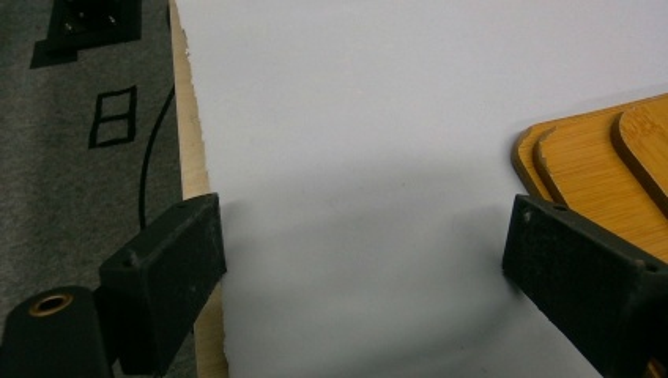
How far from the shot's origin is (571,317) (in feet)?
0.219

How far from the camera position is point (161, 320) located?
64 mm

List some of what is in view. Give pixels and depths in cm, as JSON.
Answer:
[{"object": "trivet", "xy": [607, 166], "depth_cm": 10.7}]

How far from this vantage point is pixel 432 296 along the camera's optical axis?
98mm

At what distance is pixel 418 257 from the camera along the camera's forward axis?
0.104 m

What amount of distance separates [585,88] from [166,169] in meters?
0.964

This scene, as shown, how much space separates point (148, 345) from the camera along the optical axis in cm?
6.3

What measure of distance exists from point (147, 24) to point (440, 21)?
4.425 ft

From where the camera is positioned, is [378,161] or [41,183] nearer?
[378,161]

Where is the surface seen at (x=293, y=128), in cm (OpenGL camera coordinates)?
(-1.5, 2.2, -12.6)

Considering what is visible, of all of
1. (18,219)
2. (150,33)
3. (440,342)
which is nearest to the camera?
(440,342)

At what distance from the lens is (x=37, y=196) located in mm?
894

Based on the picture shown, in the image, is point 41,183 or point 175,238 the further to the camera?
point 41,183

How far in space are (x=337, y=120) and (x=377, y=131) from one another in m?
0.015

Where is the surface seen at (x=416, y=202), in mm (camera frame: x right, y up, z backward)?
(27, -4, -112)

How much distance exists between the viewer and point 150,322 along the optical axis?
62 millimetres

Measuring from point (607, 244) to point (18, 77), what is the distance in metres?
1.519

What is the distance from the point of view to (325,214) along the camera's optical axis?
111 mm
